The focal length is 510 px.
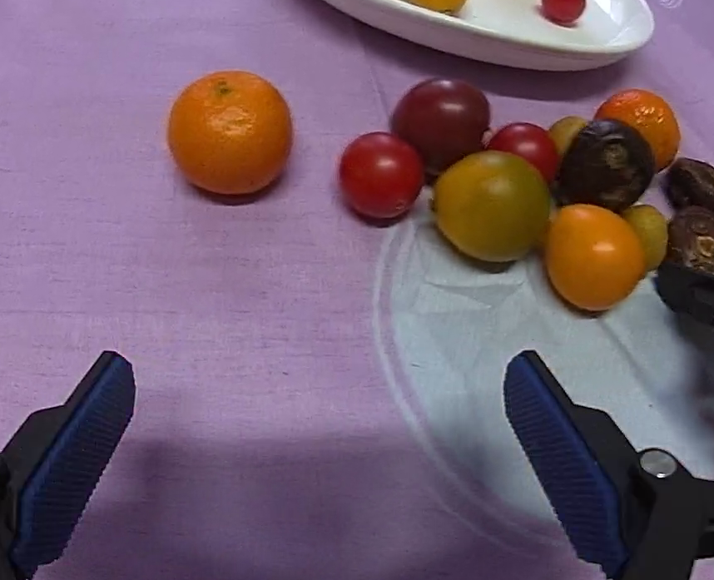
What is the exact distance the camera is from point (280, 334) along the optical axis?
15.8 centimetres

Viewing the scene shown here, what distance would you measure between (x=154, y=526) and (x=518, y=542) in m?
0.10

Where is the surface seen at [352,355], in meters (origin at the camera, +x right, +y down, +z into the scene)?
(-0.001, 0.020, 0.157)

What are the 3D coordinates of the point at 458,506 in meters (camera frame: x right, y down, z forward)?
(0.030, 0.063, 0.137)

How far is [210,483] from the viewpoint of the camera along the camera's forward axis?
0.13 meters

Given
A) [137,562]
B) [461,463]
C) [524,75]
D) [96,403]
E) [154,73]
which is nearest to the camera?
[96,403]

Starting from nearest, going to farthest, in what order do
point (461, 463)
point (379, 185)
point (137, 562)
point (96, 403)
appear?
point (96, 403) → point (137, 562) → point (461, 463) → point (379, 185)

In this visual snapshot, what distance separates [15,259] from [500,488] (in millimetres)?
178

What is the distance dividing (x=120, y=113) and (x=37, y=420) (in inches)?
6.19

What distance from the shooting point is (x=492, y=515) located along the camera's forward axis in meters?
0.14

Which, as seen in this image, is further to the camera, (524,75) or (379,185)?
(524,75)

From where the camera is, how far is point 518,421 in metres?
0.11

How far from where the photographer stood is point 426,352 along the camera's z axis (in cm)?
16.1

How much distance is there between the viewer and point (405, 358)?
15.9cm

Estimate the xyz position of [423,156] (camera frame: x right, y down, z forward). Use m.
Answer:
(0.025, -0.049, 0.183)

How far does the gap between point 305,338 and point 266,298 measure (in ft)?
0.06

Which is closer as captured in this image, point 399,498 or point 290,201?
point 399,498

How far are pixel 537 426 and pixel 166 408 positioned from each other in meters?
0.10

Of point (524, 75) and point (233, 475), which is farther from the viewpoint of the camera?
point (524, 75)

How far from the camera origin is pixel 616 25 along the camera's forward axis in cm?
27.5

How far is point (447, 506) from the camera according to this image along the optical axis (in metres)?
0.14

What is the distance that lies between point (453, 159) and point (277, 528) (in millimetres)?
138

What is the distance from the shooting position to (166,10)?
237 millimetres
